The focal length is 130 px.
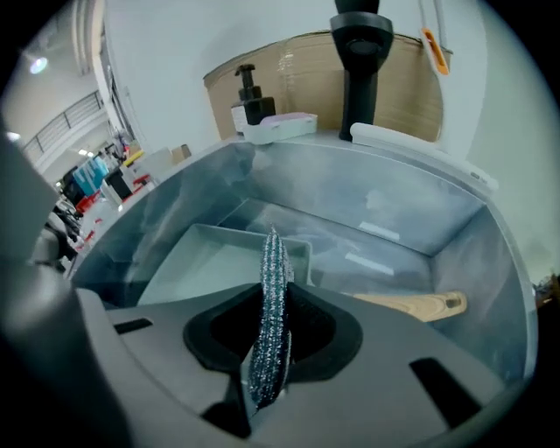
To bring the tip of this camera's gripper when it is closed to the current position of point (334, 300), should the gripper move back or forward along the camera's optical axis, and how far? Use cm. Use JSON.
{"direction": "back", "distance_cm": 4.0}

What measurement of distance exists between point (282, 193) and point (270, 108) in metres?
0.172

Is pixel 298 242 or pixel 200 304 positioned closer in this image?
pixel 200 304

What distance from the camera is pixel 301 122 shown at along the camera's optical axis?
0.175 m

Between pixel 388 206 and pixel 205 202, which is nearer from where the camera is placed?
pixel 388 206

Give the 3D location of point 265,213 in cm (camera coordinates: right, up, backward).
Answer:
(-2.9, 1.5, -26.6)

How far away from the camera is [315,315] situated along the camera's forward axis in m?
0.066

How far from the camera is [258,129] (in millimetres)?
163

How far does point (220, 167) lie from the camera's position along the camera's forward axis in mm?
215

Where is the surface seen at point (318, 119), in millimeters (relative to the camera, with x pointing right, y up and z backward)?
(80, 213, -230)

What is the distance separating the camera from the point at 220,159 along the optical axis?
8.27 inches

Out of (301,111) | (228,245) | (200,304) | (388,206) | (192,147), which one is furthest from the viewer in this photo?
(192,147)

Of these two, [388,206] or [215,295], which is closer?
[215,295]

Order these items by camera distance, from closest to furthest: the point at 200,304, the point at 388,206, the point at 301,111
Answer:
1. the point at 200,304
2. the point at 388,206
3. the point at 301,111

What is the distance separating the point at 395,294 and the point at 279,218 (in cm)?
22.6

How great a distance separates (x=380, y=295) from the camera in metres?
0.138

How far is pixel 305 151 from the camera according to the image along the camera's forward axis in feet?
0.546

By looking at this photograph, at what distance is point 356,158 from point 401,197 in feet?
0.255

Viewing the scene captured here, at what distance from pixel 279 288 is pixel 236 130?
31.2cm

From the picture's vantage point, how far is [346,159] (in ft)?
0.476

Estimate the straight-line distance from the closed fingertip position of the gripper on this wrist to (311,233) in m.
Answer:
0.134

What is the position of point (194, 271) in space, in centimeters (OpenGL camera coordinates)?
(-13.6, -8.0, -18.2)

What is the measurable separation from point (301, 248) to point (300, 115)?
0.210 m

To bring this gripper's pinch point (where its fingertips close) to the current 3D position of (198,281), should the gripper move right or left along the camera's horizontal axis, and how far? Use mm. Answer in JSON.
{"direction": "left", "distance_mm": 117}

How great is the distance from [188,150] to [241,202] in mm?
627

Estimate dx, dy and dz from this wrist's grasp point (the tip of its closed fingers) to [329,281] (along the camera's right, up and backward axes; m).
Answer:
(0.074, -0.028, -0.058)

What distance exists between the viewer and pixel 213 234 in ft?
0.672
